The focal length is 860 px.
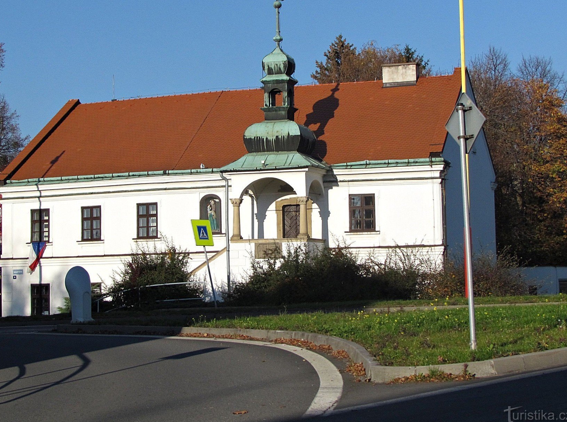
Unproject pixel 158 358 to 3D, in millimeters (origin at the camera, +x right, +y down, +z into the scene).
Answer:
(-2246, 2643, 15370)

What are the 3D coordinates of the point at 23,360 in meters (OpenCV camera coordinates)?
(-4.80, 2.76, 15.76)

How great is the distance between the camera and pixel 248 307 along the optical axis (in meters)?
28.2

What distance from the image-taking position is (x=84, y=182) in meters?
38.1

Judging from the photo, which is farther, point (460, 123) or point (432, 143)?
point (432, 143)

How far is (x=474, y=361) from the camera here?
11.2 metres

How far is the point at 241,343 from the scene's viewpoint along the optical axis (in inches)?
687

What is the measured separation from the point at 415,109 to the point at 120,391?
2761 centimetres

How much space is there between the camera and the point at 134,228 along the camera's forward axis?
37523 mm

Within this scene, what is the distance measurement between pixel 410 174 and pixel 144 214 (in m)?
11.7

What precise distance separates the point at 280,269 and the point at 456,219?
9056 millimetres

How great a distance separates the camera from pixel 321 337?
1605 centimetres

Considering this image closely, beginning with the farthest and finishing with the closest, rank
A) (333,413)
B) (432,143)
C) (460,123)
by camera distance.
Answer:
(432,143) → (460,123) → (333,413)

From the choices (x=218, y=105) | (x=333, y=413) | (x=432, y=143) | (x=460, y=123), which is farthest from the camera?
(x=218, y=105)

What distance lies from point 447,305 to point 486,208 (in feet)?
61.3

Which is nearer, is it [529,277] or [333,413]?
[333,413]

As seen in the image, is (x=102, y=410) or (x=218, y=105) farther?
(x=218, y=105)

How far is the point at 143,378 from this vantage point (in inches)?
497

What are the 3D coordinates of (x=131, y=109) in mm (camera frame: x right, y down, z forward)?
(-7607, -5095, 42776)

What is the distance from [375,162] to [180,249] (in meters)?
9.16

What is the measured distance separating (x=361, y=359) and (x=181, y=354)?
4.41 m

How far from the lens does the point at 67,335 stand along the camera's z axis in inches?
852

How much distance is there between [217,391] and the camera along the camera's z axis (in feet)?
36.7
